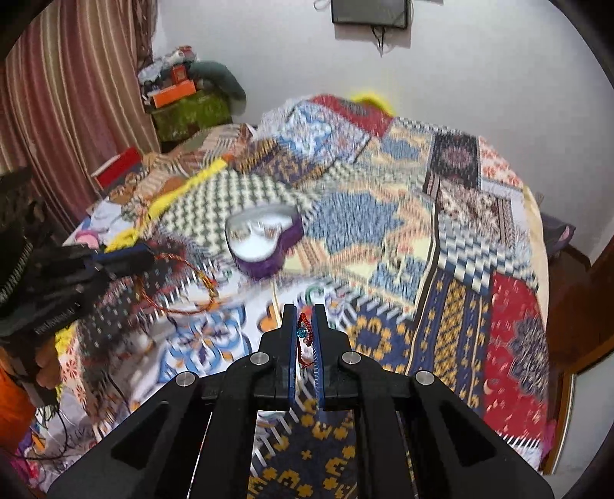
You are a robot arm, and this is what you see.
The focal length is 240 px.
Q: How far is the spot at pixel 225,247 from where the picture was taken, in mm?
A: 325 mm.
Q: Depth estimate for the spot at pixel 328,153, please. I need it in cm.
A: 51.0 cm.
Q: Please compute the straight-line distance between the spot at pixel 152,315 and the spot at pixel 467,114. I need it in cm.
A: 151.7 cm.
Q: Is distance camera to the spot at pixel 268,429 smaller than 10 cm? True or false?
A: False.
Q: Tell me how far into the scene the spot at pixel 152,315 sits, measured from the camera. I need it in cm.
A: 24.0 cm.
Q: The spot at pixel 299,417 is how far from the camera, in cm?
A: 13.9 cm.
